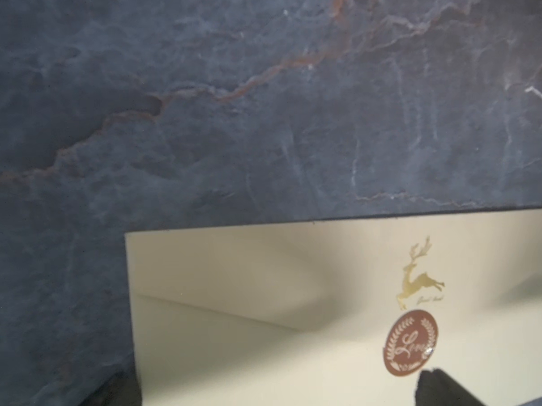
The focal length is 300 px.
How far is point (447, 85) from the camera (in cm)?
11.4
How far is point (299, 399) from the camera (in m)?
0.122
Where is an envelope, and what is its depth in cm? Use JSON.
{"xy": [293, 321], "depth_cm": 11.3}
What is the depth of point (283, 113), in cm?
9.5
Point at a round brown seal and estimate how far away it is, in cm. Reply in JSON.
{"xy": [412, 338], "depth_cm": 13.6}
